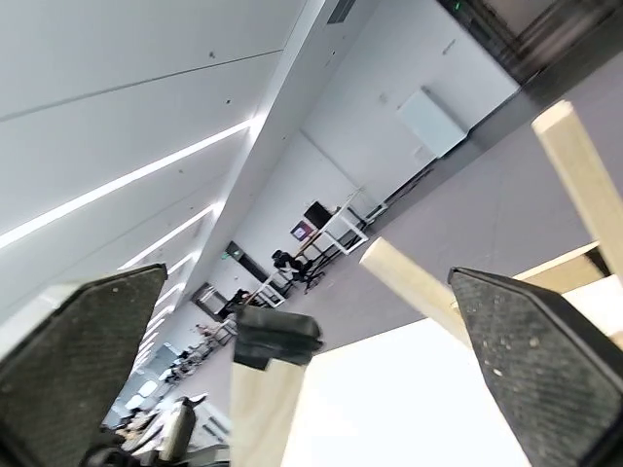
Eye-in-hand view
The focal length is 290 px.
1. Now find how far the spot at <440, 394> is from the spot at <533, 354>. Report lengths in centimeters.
My estimate is 40.3 centimeters.
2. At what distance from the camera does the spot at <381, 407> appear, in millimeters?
Its depth is about 478 millimeters.
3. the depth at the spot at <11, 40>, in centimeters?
Close to 139.4 centimeters.
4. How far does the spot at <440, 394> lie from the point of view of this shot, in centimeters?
Close to 40.1 centimeters.
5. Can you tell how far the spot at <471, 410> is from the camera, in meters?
It's 0.346 meters away.
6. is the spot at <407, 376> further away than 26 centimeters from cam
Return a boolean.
True
